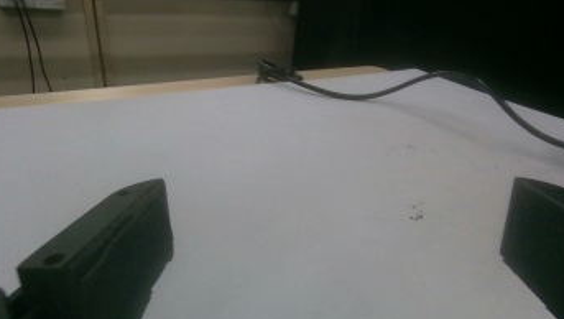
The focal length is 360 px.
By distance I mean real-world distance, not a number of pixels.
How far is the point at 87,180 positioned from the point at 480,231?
290mm

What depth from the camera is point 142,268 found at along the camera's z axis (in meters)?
0.07

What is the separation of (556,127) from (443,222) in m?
0.38

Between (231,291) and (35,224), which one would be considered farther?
(35,224)

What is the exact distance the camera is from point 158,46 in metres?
1.50

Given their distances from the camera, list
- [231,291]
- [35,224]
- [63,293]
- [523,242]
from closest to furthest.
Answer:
1. [63,293]
2. [523,242]
3. [231,291]
4. [35,224]

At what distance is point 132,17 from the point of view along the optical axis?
1.39 metres

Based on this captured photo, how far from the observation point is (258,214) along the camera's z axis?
24.9cm

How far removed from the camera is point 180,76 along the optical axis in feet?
5.26

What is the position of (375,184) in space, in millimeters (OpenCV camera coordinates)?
(80, 22, 299)

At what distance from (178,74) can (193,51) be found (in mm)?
119

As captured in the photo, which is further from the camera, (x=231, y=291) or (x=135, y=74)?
(x=135, y=74)

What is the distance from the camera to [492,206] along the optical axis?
0.951 feet

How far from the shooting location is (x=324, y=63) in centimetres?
134.8

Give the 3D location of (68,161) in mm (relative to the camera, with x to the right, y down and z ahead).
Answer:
(-162, 2, 279)

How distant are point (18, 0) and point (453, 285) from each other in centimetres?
143.8

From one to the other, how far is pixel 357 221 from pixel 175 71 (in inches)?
58.43

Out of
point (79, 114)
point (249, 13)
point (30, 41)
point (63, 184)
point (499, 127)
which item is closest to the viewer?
point (63, 184)

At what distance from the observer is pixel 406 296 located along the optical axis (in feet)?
0.65

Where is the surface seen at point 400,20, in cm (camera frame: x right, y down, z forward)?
(33.5, -39.3, 100.1)

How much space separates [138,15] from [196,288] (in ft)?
4.75

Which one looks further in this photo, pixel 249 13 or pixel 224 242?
pixel 249 13

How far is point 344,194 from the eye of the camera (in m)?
0.28
